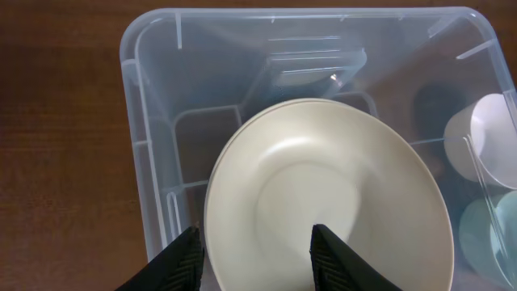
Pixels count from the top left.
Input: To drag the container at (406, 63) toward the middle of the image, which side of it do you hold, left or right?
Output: left
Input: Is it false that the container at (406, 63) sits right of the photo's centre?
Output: no
